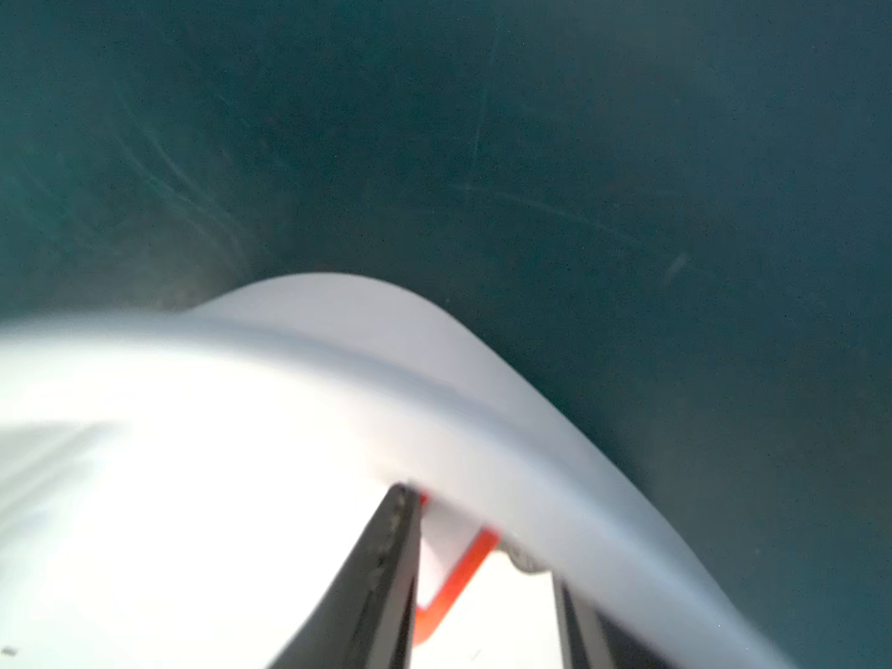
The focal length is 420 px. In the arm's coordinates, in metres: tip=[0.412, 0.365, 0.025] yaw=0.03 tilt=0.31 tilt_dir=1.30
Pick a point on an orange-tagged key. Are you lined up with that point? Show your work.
Orange-tagged key: pixel (460, 574)
Going straight down, the gripper lands at: (474, 523)
Error right in the picture ≈ -0.003 m
Error up in the picture ≈ -0.013 m
Picture right, in the arm's axes = (cos(yaw), sin(yaw)) = (cos(0.03), sin(0.03)) = (1.000, 0.030)
Picture up, in the arm's axes = (-sin(yaw), cos(yaw)) = (-0.030, 1.000)
Move = error right * picture right + error up * picture up = -0.003 * (1.000, 0.030) + (-0.013) * (-0.030, 1.000) = (-0.003, -0.013) m
Target = tip + move = (0.412, 0.365) + (-0.003, -0.013) = (0.409, 0.352) m
Length of the move = sqrt((-0.003)^2 + (-0.013)^2) = 0.013 m
Lined up (within 0.02 m)? 0.013 < 0.02, so yes
